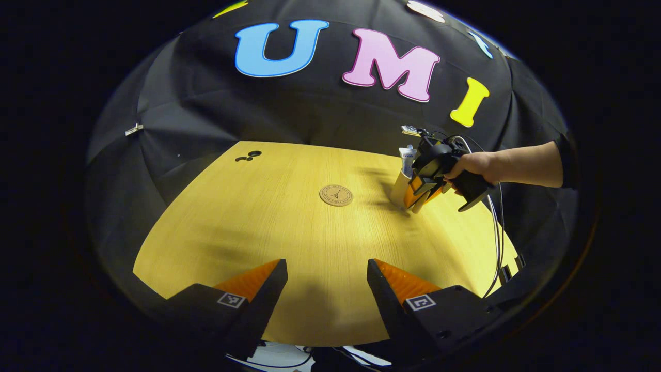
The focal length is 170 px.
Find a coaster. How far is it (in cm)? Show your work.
Location: (336, 195)
Edge pixels: (319, 195), (352, 195)
Size in pixels = 352 - 319 = 33 px
Real size ≈ 9.3 cm
Distance from the camera = focal length · real size / size in pixels = 170 · 9.3 / 33 = 47.9 cm
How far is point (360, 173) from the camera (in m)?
0.563
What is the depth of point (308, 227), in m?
0.340
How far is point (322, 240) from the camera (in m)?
0.318
